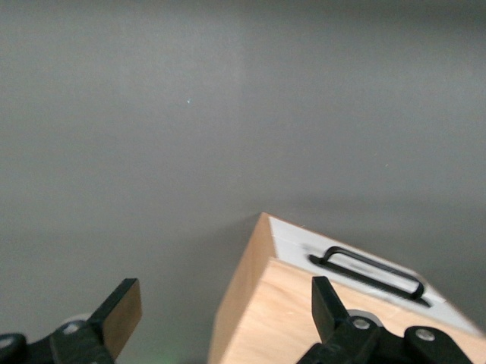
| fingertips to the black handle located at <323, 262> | 30 cm |
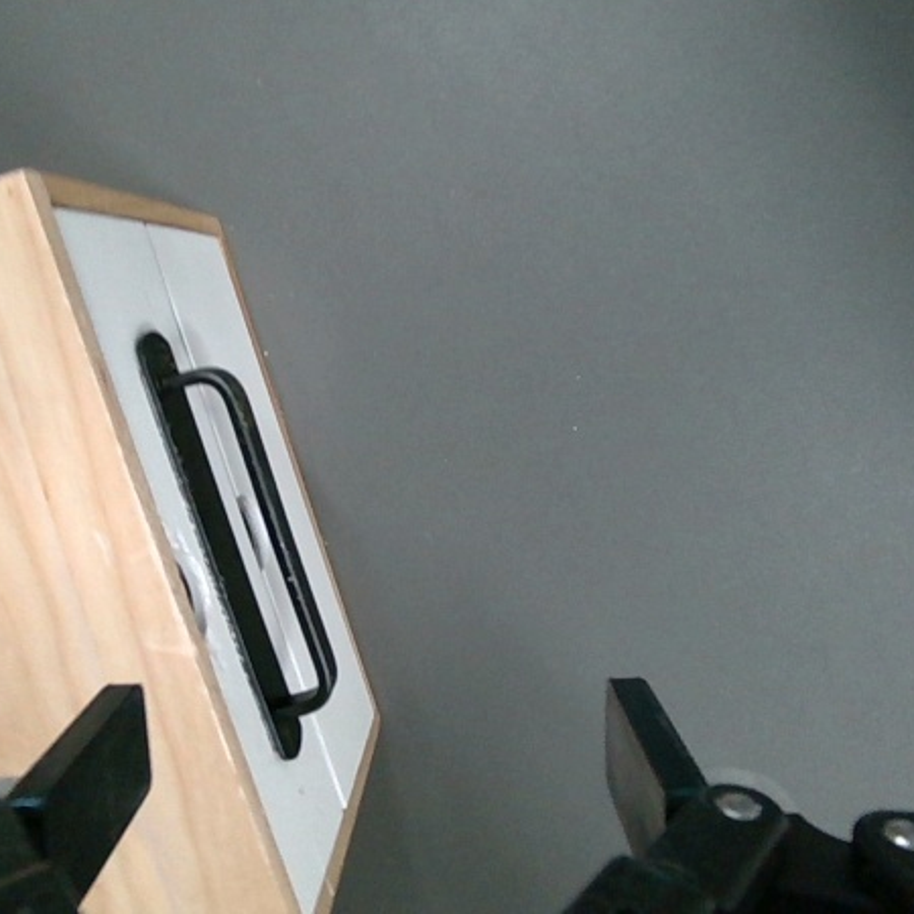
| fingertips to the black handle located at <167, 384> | 22 cm |
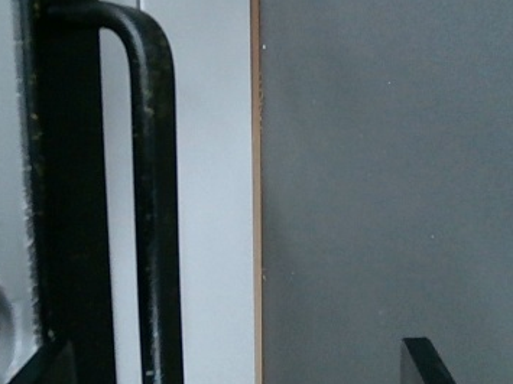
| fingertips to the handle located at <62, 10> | 11 cm |
